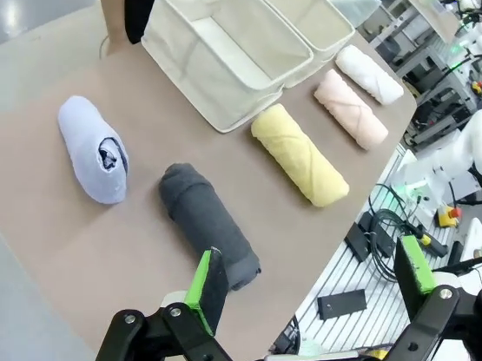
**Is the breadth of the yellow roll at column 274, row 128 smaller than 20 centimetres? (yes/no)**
yes

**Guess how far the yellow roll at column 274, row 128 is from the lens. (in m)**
roughly 0.577 metres

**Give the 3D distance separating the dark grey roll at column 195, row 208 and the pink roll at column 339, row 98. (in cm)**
roughly 45.6 centimetres

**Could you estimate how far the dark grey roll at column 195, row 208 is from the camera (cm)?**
roughly 43.6 centimetres

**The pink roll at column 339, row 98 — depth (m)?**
roughly 0.737 metres

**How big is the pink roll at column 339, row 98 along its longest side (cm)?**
roughly 20.7 centimetres

